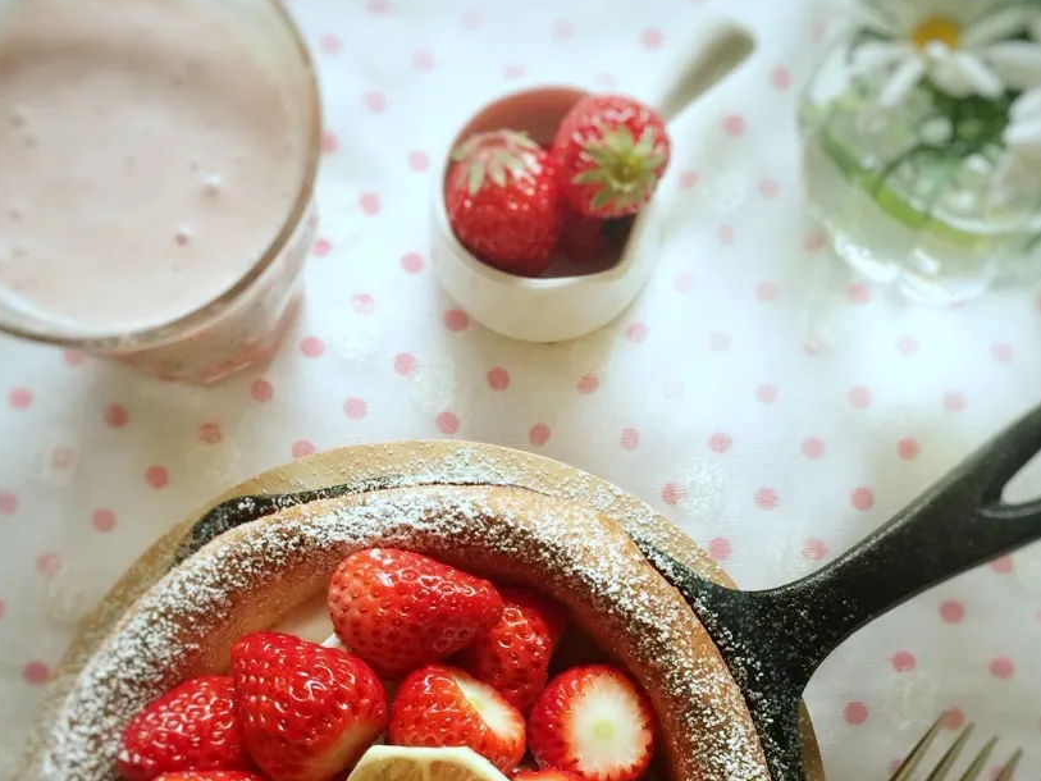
distance camera the strawberry seen at 407,608
[A] 22.9 in
[B] 37.8 in
[C] 8.4 in
[D] 13.8 in
Answer:
D
Is the strawberry seen at 407,608's width under 2 in?
[A] Yes
[B] No
Answer:
A
